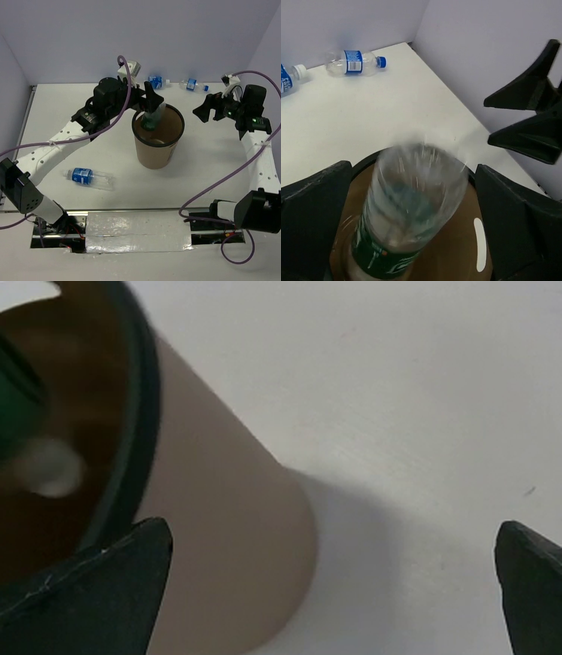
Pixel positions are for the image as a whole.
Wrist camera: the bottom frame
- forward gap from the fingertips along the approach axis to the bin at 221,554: 6.4 centimetres
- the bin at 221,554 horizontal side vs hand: left
